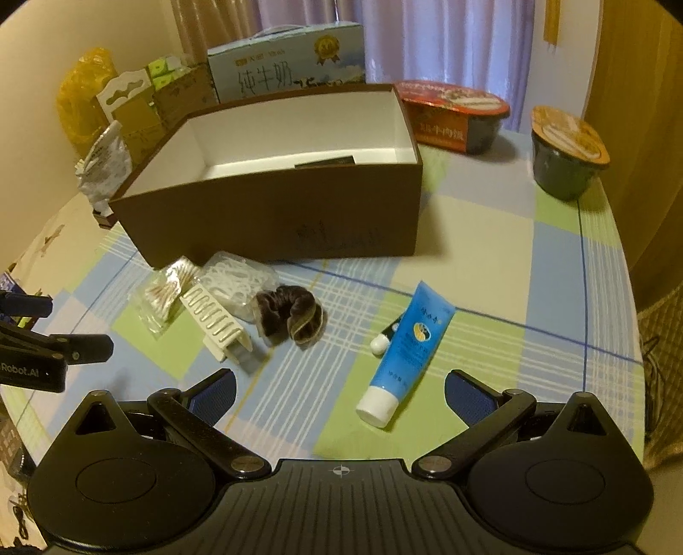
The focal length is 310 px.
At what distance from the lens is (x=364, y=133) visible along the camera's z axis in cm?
46.4

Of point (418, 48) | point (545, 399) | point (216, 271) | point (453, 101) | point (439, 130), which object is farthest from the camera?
point (418, 48)

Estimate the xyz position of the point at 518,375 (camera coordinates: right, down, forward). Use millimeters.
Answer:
(161, 74, 250)

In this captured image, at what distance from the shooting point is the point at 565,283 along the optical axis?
299 mm

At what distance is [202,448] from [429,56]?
1.519 m

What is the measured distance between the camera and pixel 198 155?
0.482 m

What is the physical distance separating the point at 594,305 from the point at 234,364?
0.393m

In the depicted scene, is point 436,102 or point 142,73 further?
point 142,73

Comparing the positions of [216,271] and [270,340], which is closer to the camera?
[270,340]

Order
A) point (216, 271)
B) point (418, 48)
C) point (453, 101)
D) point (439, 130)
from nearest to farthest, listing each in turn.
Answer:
point (216, 271) → point (453, 101) → point (439, 130) → point (418, 48)

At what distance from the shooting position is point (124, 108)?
34.68 inches

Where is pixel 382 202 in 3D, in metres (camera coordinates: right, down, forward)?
(0.039, -0.085, 0.285)

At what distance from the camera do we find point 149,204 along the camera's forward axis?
28.7 cm

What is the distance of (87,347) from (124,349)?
0.589 feet

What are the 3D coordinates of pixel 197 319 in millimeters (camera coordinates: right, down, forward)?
(-130, 23, 271)

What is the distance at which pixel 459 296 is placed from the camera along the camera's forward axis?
30.7cm

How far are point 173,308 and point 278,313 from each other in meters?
0.140

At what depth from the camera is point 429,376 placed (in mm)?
264

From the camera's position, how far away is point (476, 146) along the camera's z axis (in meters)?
0.446

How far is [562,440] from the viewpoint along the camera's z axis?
55mm

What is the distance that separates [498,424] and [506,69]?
1.431 m

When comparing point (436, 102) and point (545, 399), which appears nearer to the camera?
point (545, 399)

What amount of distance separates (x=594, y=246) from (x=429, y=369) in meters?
0.300
